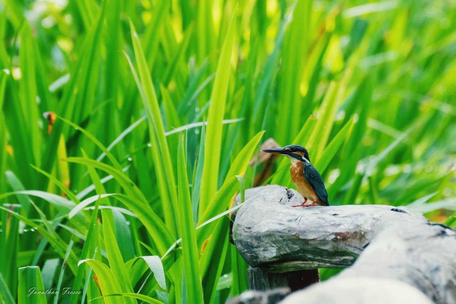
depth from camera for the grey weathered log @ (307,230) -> 1.30 m
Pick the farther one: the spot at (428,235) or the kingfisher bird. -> the kingfisher bird
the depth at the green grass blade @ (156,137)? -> 1.68 m
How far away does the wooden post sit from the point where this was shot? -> 1.48 m
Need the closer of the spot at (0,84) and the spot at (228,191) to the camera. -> the spot at (228,191)
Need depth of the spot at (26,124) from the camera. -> 1.97 m
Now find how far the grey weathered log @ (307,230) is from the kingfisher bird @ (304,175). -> 0.25 m
